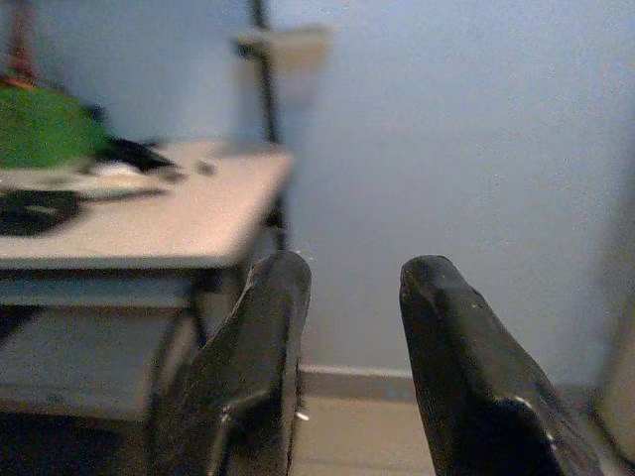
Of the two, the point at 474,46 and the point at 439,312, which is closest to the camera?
the point at 439,312
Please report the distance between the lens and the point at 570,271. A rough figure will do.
approximately 84 centimeters
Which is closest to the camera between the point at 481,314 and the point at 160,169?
the point at 481,314
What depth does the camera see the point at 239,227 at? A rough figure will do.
approximately 43 centimeters
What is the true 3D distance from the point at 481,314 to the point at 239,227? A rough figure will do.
approximately 37 centimeters
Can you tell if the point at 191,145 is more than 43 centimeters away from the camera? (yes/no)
yes
